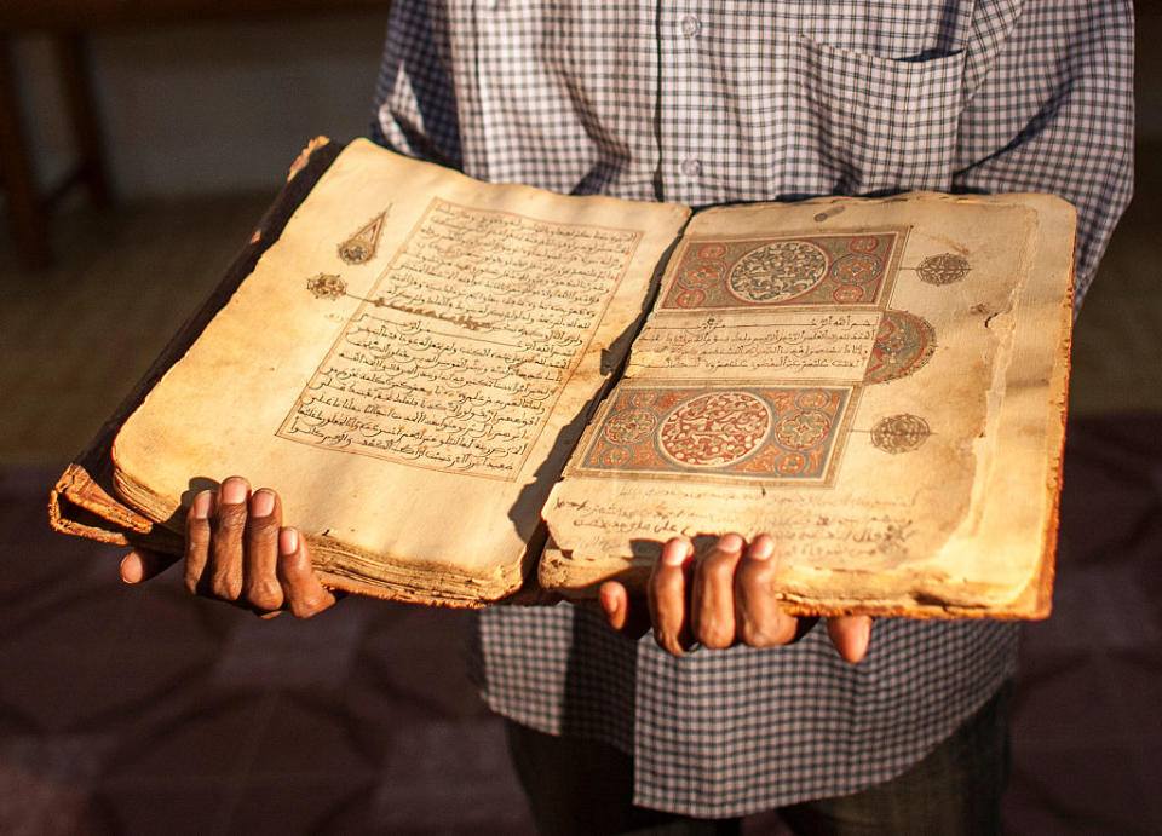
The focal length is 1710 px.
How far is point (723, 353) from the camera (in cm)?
87.0
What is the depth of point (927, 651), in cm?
108.4
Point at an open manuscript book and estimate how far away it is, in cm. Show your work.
Location: (700, 424)
Opposite edges: (148, 395), (1063, 395)
Size in the image = 1063 − 148 = 915 px
Physical size ≈ 46.0 cm
Depth = focal length × physical size ÷ size in the image = 1710 × 46.0 ÷ 915 = 86.0 cm
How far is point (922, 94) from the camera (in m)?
0.966
